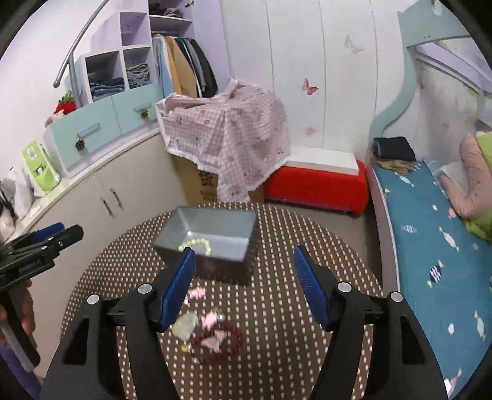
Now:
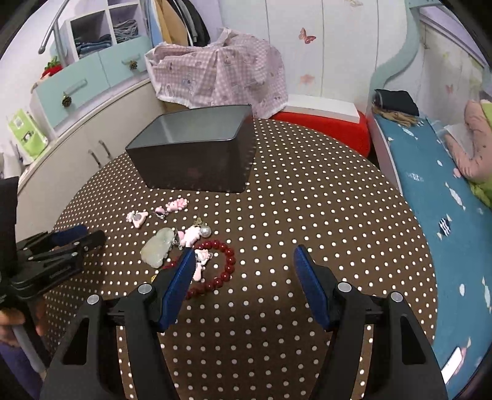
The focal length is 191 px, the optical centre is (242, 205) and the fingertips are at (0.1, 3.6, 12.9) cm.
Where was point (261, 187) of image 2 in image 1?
[263, 281]
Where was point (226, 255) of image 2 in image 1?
[236, 336]
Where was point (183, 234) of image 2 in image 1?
[205, 318]
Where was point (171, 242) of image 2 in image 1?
[196, 324]
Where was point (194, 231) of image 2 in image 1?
[213, 317]
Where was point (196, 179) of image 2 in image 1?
[211, 271]
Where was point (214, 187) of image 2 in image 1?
[226, 279]
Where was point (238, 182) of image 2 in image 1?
[245, 276]
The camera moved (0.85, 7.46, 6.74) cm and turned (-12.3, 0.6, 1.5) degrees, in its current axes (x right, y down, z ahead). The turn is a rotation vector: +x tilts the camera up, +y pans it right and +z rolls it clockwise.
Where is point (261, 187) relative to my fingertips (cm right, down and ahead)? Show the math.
Same point in image 1: (263, 281)
Lens distortion: too large to triangulate
Depth ~ 21.5 cm
Right of the camera = (x - centre x) * depth / focal length = (261 - 242) * 21.5 / 191 = 2.1 cm
Down from the camera = (y - centre y) * depth / focal length = (187 - 205) * 21.5 / 191 = -2.0 cm
Offset = (right, down, depth) - fingertips = (2.1, -2.0, 21.5) - (0.1, 3.6, 12.9) = (2.0, -5.6, 8.6) cm
Between the fingers? no
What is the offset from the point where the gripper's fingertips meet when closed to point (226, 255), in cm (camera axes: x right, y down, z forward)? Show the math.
Same point in image 1: (236, 336)
Lens distortion: too large to triangulate
Depth ~ 16.6 cm
Right of the camera ~ -1.4 cm
Down from the camera ~ 4.6 cm
Offset = (right, down, depth) - fingertips = (-1.4, 4.6, 16.6) - (0.1, 3.6, 12.9) = (-1.5, 1.0, 3.7) cm
Between the fingers? no
